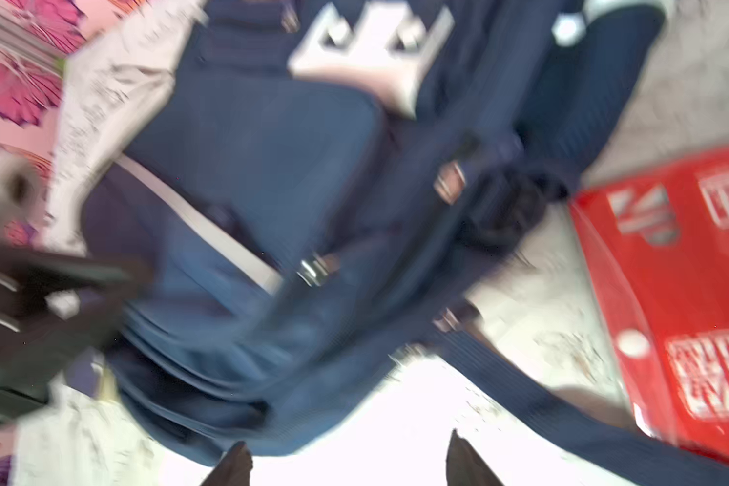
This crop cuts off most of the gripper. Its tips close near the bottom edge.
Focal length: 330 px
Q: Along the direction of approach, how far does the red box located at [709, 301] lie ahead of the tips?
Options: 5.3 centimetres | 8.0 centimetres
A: 8.0 centimetres
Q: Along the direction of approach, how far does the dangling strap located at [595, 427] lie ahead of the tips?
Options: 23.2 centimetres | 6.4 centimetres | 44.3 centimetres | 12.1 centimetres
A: 6.4 centimetres
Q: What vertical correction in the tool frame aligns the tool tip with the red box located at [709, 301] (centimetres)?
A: Up by 0.3 centimetres
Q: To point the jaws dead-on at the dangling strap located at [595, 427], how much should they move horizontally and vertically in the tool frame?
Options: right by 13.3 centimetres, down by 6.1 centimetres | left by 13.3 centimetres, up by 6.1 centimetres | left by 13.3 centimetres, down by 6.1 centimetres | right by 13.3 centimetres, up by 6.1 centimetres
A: right by 13.3 centimetres, down by 6.1 centimetres
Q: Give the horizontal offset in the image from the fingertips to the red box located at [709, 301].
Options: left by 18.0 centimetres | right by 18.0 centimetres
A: right by 18.0 centimetres
